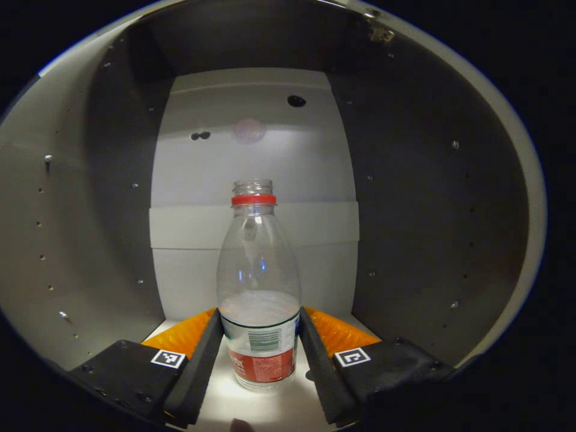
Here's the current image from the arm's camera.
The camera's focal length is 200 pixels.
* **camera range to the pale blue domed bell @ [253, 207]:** Pale blue domed bell not found
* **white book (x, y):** No white book visible
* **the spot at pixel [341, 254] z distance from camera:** 31.2 cm
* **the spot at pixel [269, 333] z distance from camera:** 10.1 cm
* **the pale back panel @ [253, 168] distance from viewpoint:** 29.8 cm
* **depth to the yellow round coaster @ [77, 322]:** Not in the image
